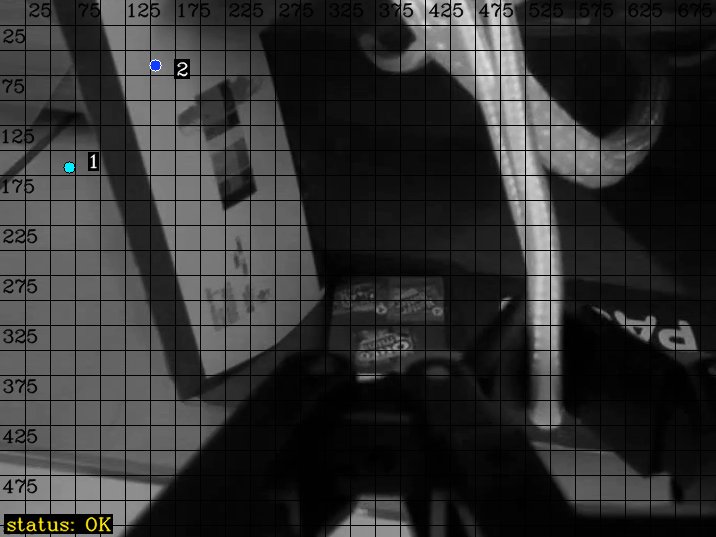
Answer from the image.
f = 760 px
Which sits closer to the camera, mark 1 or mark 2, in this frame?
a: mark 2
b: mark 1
a
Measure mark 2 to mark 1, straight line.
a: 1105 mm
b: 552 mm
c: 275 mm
c
